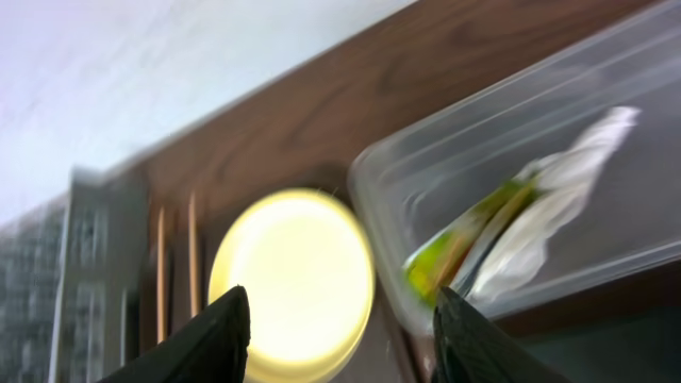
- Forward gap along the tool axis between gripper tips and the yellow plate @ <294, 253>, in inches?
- 9.0 inches
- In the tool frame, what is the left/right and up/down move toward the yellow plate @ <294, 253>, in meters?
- left 0.047 meters, then down 0.140 meters
